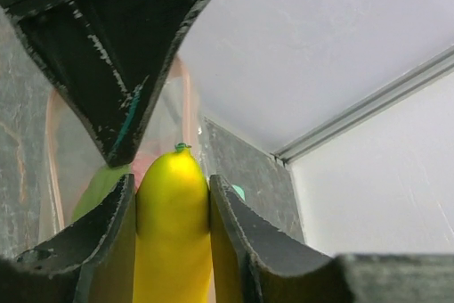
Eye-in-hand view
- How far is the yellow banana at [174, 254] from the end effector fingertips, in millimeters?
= 30
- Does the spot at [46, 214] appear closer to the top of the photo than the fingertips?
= no
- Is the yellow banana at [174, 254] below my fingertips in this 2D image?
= yes
